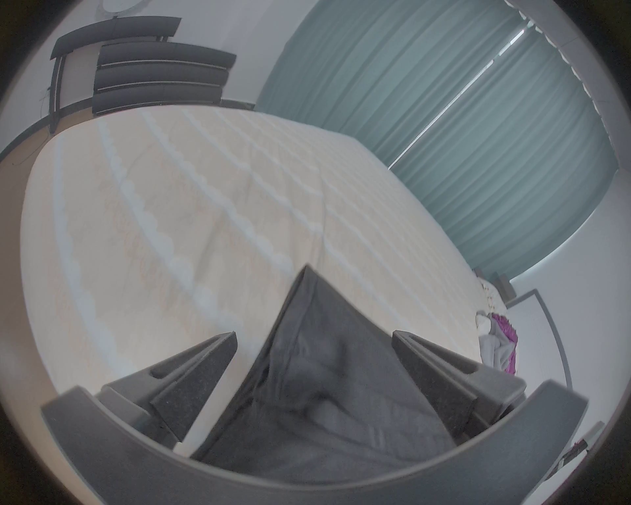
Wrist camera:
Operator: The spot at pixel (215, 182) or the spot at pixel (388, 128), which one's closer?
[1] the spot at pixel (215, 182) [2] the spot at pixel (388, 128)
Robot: 1
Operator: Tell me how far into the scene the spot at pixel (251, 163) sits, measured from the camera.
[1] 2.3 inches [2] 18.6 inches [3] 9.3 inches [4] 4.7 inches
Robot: 3
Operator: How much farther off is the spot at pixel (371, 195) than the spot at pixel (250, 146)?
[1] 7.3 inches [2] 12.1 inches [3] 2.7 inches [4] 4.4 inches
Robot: 1
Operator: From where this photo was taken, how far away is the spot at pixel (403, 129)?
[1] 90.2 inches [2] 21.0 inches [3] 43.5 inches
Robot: 3
